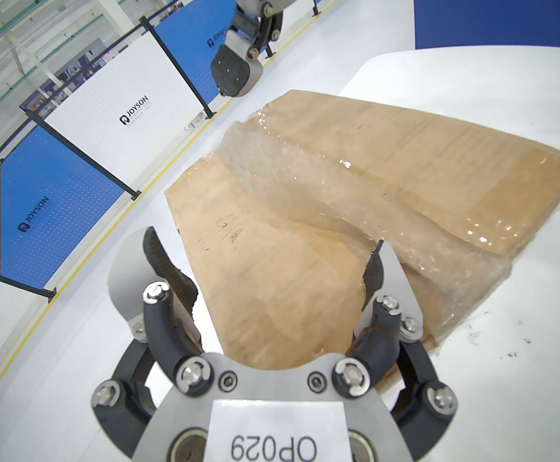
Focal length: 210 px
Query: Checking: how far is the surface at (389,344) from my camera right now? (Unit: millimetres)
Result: 68 mm
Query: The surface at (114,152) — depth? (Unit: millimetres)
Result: 2133 mm
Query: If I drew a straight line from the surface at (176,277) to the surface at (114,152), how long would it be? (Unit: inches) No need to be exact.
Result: 109 in
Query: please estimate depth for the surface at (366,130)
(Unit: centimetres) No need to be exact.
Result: 18 cm
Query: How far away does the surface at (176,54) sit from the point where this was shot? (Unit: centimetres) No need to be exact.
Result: 226 cm
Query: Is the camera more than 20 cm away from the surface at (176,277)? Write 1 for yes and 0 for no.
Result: 0
